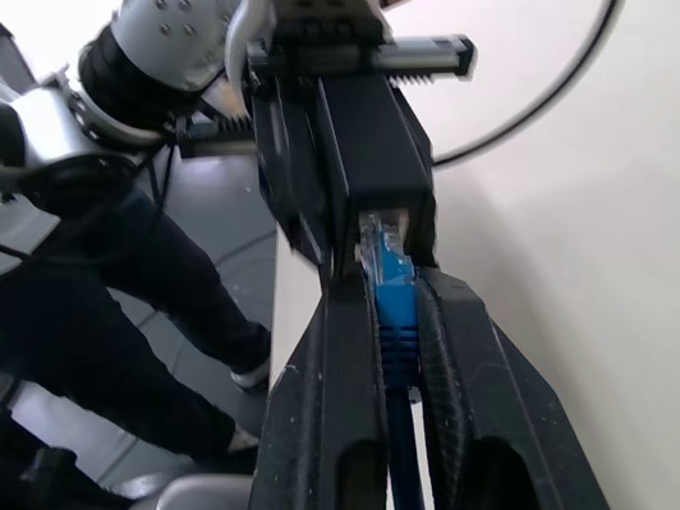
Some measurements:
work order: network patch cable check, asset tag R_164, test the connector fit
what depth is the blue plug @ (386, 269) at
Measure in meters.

0.092 meters.

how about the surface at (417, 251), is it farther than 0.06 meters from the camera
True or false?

True.

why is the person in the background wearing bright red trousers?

the trousers aren't red, they're dark.

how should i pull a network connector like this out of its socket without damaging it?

press the clear locking tab down and pull on the plug body rather than the cable.

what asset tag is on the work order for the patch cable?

the asset tag is R_164.

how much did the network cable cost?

can't tell from the photo

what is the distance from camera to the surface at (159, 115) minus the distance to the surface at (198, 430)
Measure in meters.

-0.653 meters.

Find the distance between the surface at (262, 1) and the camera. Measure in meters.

0.155 meters.

